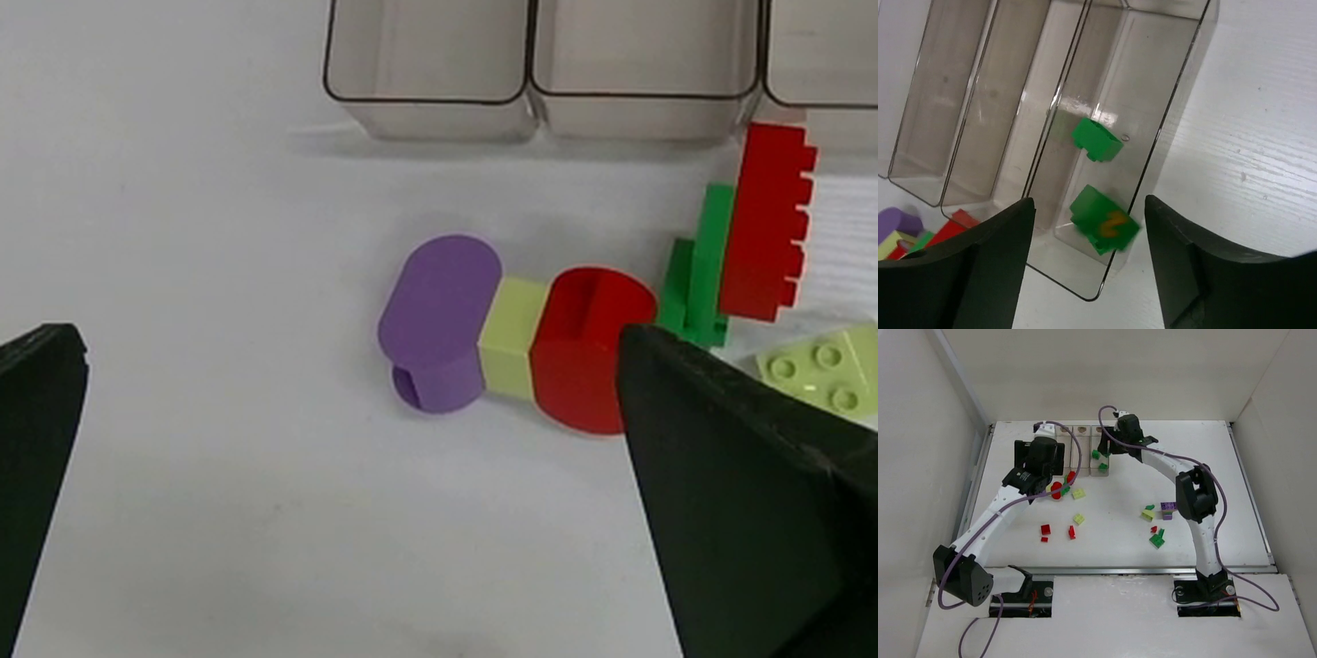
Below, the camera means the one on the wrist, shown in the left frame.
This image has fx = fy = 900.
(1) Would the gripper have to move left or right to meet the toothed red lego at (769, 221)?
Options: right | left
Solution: right
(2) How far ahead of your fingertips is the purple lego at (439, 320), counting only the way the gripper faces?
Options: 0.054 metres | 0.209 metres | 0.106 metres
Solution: 0.106 metres
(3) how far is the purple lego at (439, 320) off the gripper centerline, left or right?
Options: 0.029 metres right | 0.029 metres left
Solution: 0.029 metres right
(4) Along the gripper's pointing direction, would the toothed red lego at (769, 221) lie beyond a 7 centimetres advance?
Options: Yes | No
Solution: Yes
